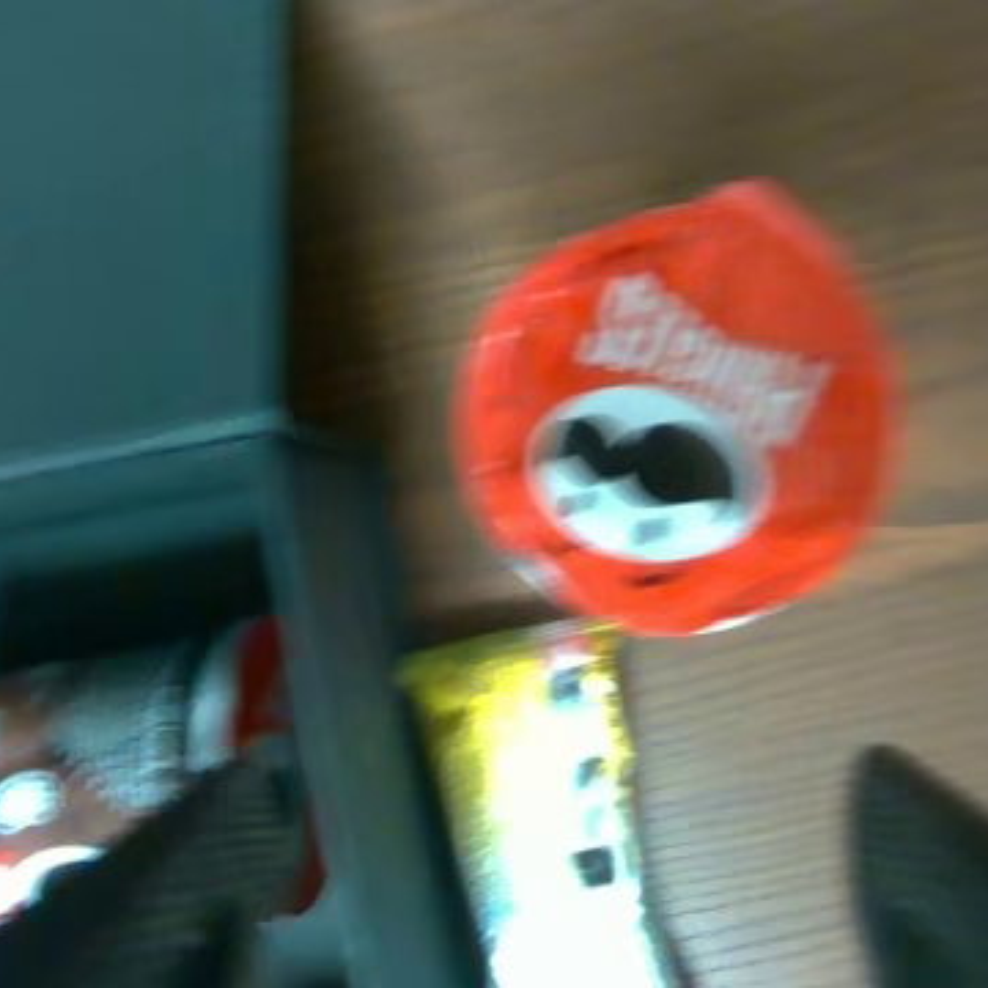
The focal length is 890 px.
> How far would my fingertips travel in a straight line to get to the long yellow packet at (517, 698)?
a. 3.8 centimeters
b. 7.0 centimeters
c. 13.1 centimeters
c
